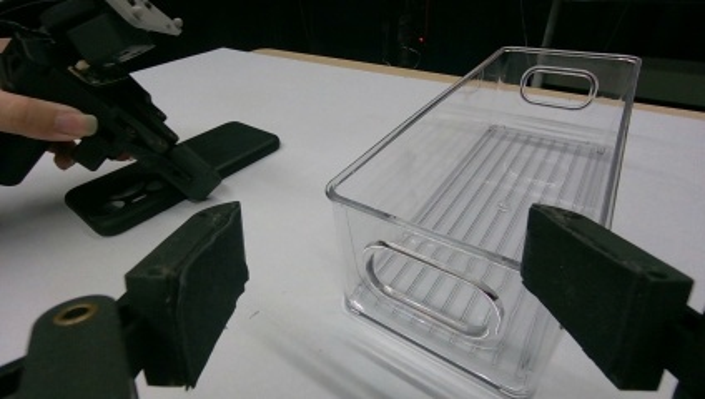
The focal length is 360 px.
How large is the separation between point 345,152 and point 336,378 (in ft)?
0.679

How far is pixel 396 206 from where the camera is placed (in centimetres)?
21.2

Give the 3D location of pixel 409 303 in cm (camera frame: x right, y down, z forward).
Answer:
(2.5, 4.4, 15.3)

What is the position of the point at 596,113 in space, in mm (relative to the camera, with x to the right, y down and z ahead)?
(200, -70, 294)

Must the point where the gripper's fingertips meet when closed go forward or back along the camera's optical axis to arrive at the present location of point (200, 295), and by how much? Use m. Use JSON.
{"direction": "back", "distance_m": 0.043}

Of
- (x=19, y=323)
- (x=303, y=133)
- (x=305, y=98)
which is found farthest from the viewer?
(x=305, y=98)

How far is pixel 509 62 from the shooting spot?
1.006 ft

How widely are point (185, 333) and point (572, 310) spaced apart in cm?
7.8

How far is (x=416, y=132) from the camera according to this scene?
20.3 cm

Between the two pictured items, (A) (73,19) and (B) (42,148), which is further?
(B) (42,148)

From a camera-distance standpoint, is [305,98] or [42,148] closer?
[42,148]

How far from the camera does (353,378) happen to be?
15.8 centimetres

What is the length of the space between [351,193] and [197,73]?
496 mm

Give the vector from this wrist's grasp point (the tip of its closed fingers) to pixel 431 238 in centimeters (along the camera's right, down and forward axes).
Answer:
(1.8, 0.7, 0.9)

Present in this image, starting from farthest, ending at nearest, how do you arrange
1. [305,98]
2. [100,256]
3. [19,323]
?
[305,98], [100,256], [19,323]

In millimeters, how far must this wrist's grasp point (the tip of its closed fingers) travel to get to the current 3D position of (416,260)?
30

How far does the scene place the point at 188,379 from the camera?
6.7 cm

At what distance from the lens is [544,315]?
116 millimetres

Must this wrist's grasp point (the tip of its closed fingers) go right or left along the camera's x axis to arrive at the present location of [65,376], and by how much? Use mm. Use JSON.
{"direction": "left", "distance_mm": 44}

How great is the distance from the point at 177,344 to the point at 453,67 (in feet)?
6.851

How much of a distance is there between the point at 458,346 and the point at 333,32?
1707mm

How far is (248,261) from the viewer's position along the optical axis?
0.221 meters

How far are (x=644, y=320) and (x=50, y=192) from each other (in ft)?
1.252

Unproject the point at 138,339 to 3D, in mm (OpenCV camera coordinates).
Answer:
(-36, 24, 61)

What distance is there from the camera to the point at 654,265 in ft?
0.206

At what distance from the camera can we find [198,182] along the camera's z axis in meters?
0.260

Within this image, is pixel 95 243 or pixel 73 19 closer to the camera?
pixel 73 19
